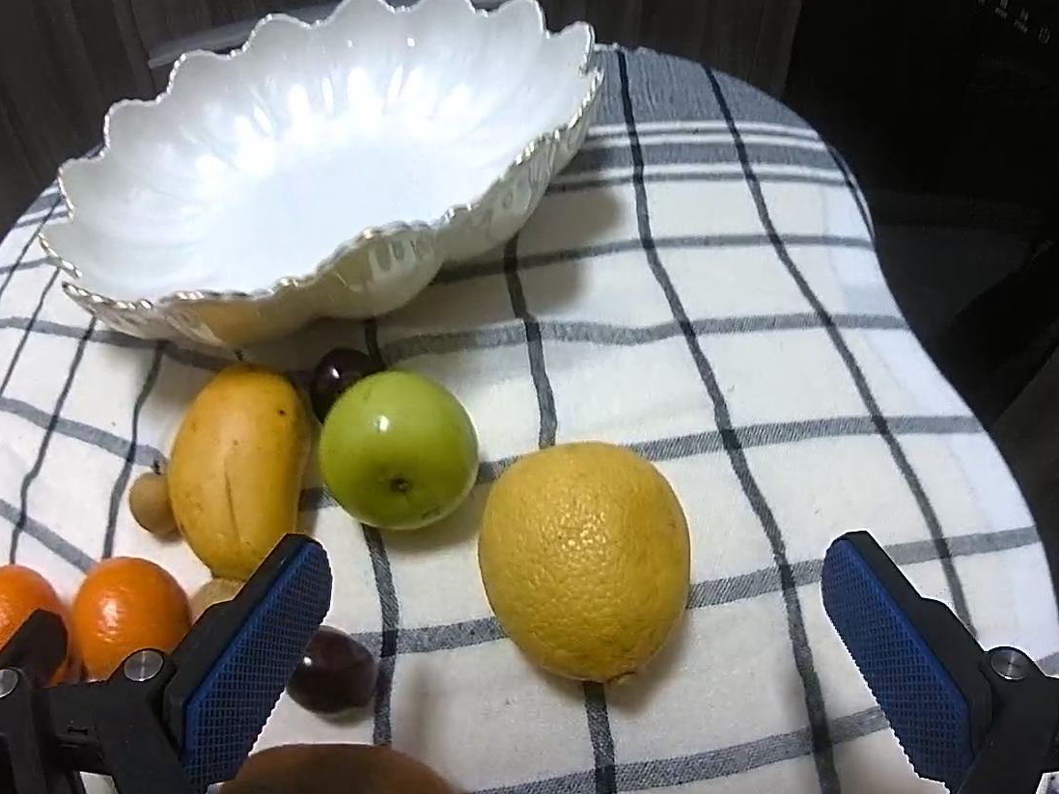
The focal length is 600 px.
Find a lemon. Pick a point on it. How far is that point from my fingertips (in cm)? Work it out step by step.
Where the fingertips would meet: at (580, 527), depth: about 12.9 cm
Lemon: at (582, 558), depth: about 12.6 cm
Forward = object depth - fingertip depth = 12.6 - 12.9 = -0.3 cm
Right of the fingertips: about 0.0 cm
Down from the fingertips: about 0.6 cm
Distance = sqrt(forward^2 + right^2 + down^2) = sqrt((-0.3)^2 + 0.0^2 + 0.6^2) = 0.7 cm
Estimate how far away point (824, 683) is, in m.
0.147
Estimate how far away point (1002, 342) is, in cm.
40.8
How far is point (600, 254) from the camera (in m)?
0.263
